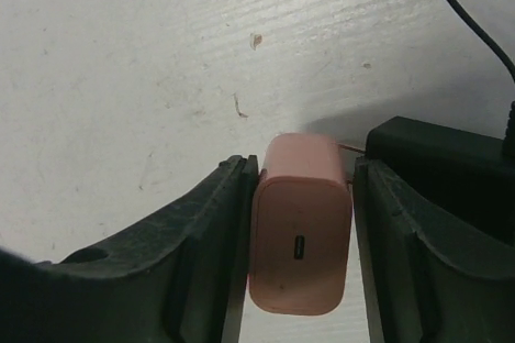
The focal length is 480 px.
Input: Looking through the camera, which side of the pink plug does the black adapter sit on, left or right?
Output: Right
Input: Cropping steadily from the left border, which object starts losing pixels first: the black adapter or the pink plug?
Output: The pink plug
